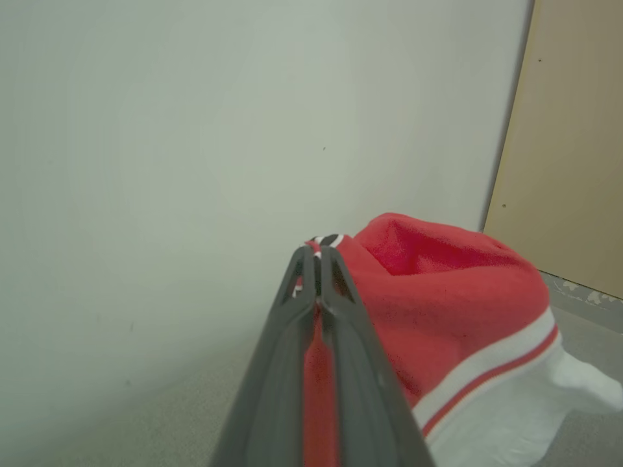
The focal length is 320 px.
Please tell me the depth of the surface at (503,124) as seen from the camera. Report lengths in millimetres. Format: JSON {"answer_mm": 1112}
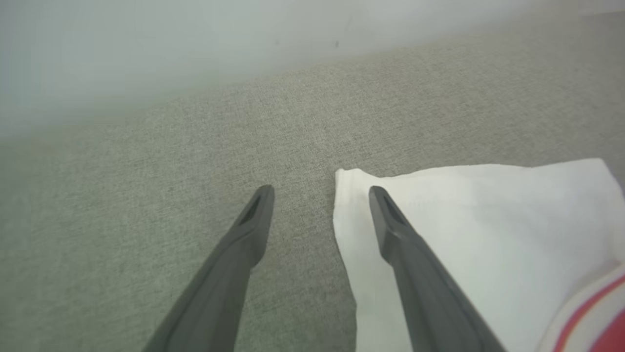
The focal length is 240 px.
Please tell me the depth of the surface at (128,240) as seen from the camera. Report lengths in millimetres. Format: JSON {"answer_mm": 108}
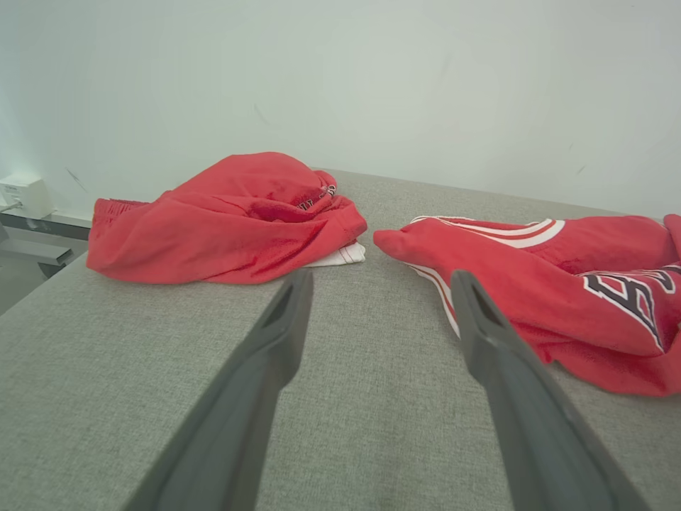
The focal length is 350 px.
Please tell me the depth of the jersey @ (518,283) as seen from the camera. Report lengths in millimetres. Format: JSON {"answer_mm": 192}
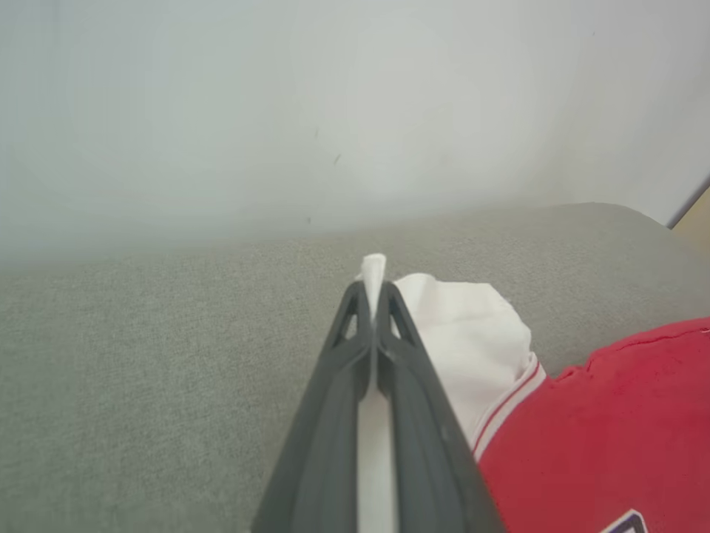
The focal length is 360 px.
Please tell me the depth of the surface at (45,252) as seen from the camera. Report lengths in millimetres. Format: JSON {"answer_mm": 375}
